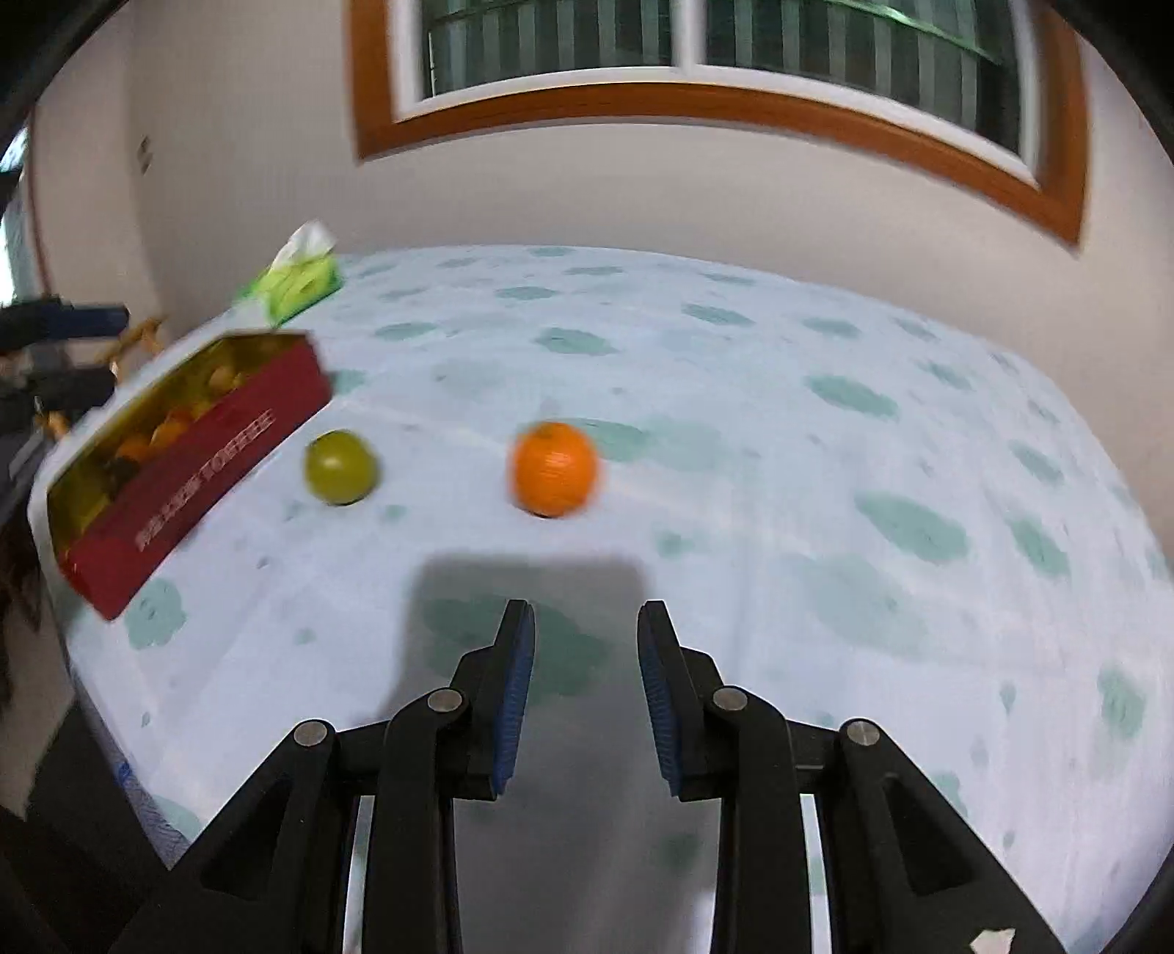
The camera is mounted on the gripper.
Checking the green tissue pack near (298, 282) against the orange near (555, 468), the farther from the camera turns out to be the green tissue pack.
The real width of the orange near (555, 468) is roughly 1.5 inches.
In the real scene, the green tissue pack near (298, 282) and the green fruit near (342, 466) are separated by 17.2 inches, point to point.
